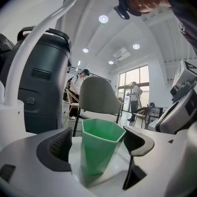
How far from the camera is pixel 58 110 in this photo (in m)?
0.38

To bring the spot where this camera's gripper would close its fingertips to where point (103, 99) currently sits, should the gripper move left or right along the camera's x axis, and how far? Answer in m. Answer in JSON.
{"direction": "right", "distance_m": 0.031}

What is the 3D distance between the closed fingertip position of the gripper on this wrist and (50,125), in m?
0.38

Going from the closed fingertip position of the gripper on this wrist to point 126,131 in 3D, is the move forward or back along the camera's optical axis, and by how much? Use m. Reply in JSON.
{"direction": "back", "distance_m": 0.041}

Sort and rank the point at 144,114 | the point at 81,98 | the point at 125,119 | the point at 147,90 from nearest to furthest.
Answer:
the point at 81,98
the point at 144,114
the point at 125,119
the point at 147,90

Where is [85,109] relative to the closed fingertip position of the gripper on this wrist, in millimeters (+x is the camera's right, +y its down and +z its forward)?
(-118, 38, 373)

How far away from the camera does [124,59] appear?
15.725ft

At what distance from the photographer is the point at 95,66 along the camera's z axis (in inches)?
218.39

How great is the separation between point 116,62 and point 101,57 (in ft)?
5.36

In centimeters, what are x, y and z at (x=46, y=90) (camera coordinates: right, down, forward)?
(-30.0, -4.5, 27.1)

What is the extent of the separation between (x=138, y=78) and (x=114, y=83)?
2552mm

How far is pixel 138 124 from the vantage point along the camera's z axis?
1799mm

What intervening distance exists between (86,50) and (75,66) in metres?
1.73

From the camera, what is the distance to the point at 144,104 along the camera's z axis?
368.4 centimetres

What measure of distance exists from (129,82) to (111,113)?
5.53 metres

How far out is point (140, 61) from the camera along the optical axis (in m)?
3.67

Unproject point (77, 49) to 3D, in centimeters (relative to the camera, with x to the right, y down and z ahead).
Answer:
(-191.9, -440.0, 419.1)

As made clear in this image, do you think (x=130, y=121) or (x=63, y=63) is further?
(x=130, y=121)

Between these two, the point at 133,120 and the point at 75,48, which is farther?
the point at 75,48

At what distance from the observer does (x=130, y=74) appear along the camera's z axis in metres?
4.92

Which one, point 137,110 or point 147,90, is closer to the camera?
point 137,110

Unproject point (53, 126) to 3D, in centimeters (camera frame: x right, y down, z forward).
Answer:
(-29.9, 18.3, 30.9)

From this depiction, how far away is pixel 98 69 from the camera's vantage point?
574.4 cm

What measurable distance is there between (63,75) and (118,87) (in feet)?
19.98

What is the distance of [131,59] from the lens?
13.550 ft

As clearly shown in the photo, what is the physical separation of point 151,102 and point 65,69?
14.847ft

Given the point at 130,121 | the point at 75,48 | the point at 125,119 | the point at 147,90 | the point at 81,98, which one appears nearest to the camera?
the point at 81,98
